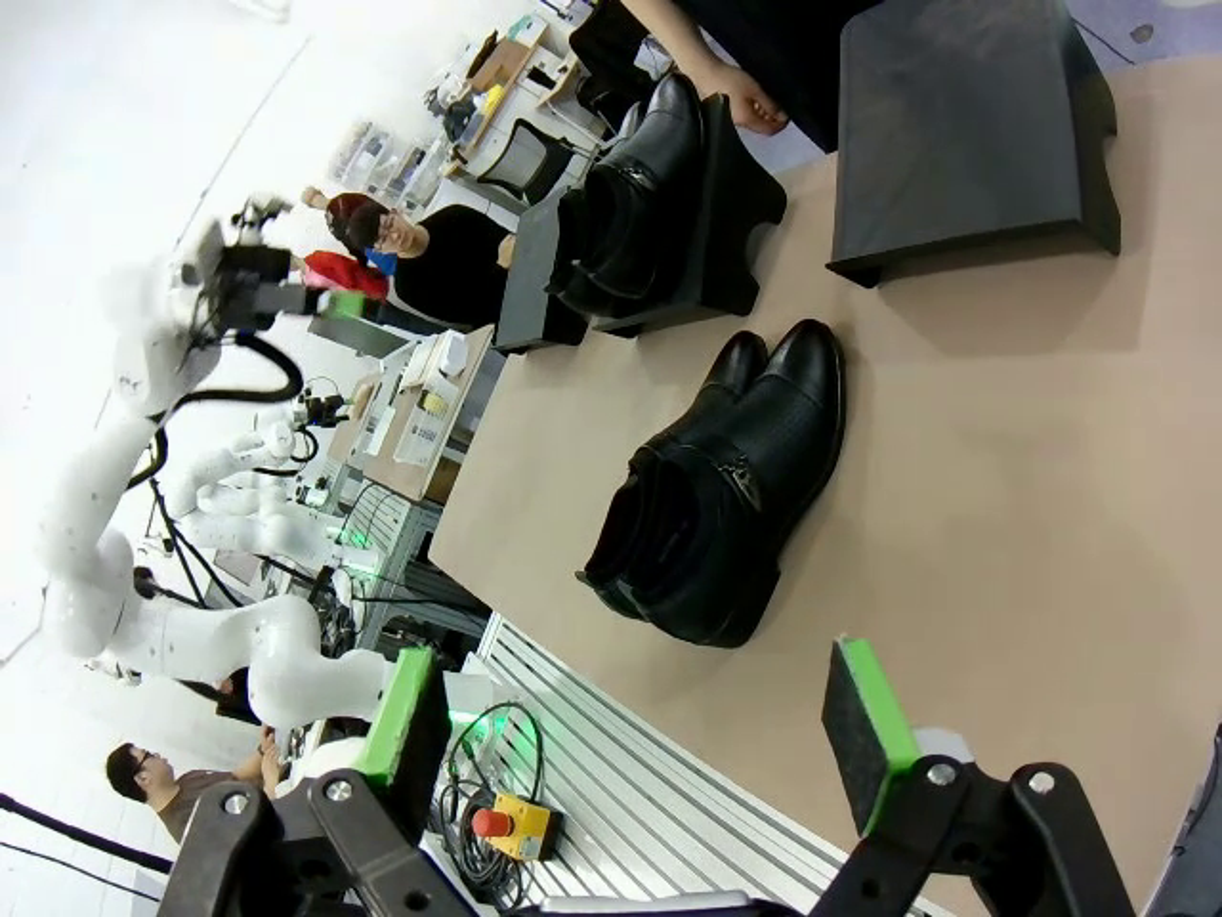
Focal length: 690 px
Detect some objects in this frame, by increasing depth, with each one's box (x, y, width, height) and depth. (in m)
1. black shoe stand: [827, 0, 294, 287], 0.386 m
2. black leather shoe: [605, 319, 241, 329], 0.472 m
3. black leather shoe: [577, 331, 191, 286], 0.561 m
4. black leather shoe: [577, 73, 126, 227], 0.651 m
5. black shoe stand: [592, 96, 195, 240], 0.666 m
6. yellow emergency stop box: [485, 793, 78, 67], 0.798 m
7. black shoe stand: [495, 191, 91, 162], 1.030 m
8. black office chair: [477, 118, 100, 88], 4.260 m
9. cardboard box: [470, 40, 61, 52], 4.801 m

